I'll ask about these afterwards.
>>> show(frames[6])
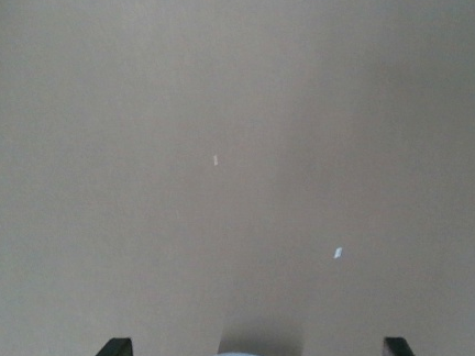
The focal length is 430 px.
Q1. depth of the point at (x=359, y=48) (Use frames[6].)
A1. 45.6 cm

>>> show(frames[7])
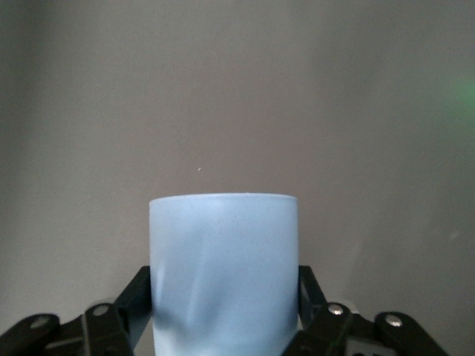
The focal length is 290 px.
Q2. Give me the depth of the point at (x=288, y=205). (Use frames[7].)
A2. 12.1 cm

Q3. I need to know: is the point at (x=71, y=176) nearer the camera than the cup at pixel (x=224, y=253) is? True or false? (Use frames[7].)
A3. false

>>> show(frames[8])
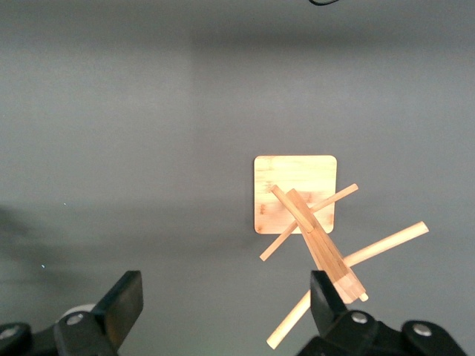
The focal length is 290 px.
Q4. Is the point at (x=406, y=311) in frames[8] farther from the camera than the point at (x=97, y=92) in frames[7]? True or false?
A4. true

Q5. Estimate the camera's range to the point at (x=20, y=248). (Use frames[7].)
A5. 53.4 cm

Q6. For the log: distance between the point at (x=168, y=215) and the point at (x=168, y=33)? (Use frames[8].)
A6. 35.5 cm

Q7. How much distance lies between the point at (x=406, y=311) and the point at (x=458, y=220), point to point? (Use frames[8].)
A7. 22.9 cm

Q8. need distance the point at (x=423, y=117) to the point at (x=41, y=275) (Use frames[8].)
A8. 86.8 cm

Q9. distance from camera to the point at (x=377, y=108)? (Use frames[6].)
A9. 44.9 cm

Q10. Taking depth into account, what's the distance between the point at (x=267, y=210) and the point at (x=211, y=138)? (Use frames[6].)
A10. 9.1 cm

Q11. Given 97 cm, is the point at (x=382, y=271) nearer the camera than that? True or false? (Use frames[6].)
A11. true

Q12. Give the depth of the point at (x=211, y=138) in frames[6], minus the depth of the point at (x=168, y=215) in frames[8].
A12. -16.6 cm

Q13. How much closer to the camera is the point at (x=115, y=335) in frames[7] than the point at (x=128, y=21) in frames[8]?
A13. 43.8 cm

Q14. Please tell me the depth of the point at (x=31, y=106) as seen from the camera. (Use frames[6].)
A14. 42.8 cm

